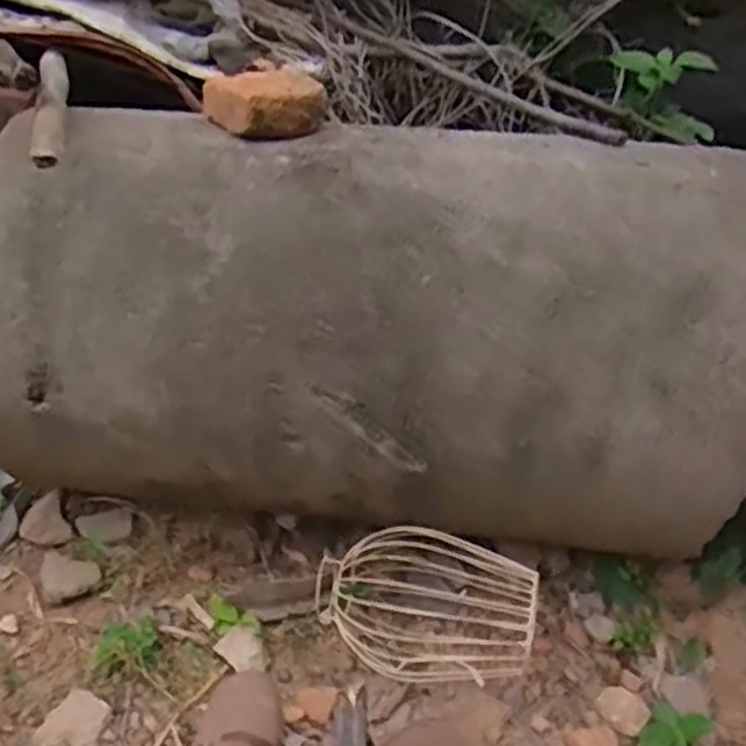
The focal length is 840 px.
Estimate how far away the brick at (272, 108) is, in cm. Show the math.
Edge pixels: (202, 108), (327, 100)
True span ≈ 14.1 cm
Span in the image = sqrt((327 - 202)^2 + (108 - 100)^2) = 125 px
Distance = focal length * true span / span in the image = 840 * 14.1 / 125 = 94.8 cm
